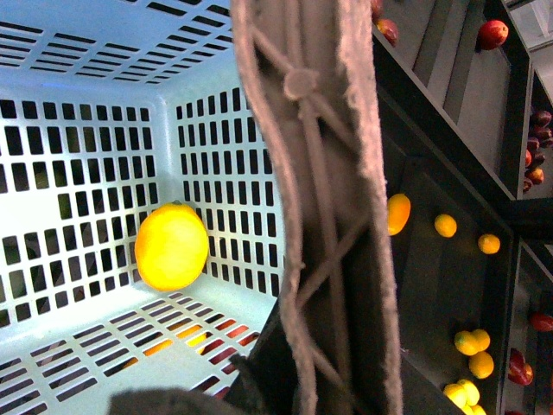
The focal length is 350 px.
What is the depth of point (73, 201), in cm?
27.2
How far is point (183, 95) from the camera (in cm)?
31.1
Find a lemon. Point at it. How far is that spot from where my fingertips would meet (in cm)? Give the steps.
Where the fingertips would meet: pixel (311, 274), depth ≈ 10.2 cm
Lemon: pixel (172, 246), depth ≈ 29.6 cm
Ahead = object depth - fingertip depth = 29.6 - 10.2 = 19.4 cm
Right of the fingertips ≈ -10.0 cm
Down from the fingertips ≈ 1.2 cm
Straight-line distance = √(ahead² + right² + down²) = √(19.4² + (-10.0)² + 1.2²) = 21.9 cm
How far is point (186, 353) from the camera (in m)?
0.248
